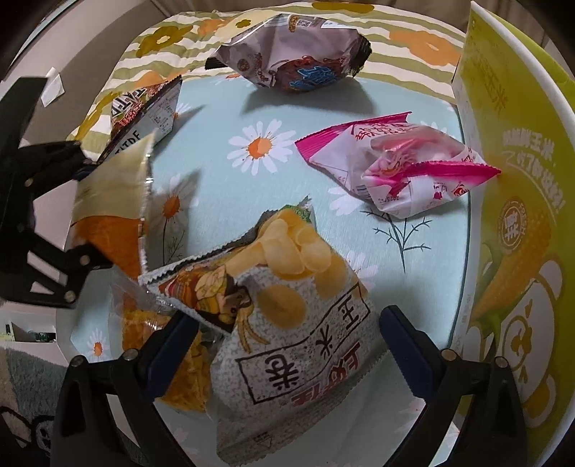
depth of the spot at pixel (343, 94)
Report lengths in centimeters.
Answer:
Close to 18.2 cm.
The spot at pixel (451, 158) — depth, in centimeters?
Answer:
About 9.8 cm from the camera.
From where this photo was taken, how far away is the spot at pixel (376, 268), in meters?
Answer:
Its depth is about 0.139 m.
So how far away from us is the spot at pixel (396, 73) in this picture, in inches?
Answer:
15.3 in.
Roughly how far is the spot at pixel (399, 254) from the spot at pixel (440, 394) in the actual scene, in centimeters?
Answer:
Approximately 10.4 cm.
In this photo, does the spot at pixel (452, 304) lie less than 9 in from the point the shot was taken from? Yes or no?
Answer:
Yes
